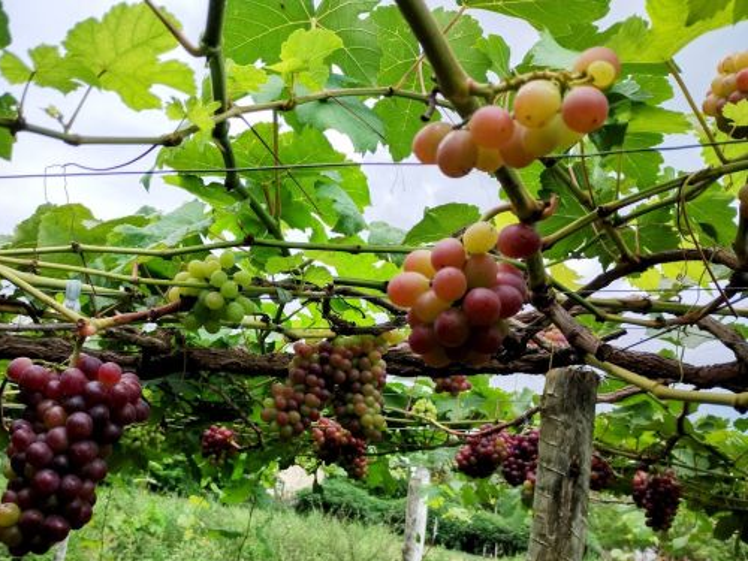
Prompt: the green grape leaf located at 163,228 vs the pink grape bunch located at 60,449, which is further away
Tell me briefly.
Response: It would be the green grape leaf.

Prompt: Which of these two is the bigger thing: the grape bunch located at 525,121, the pink grape bunch located at 60,449? Tell me briefly.
Response: The pink grape bunch.

Prompt: From the camera, how far is the grape bunch located at 525,121? Round it. Tell me briefly.
Response: 66 centimeters.

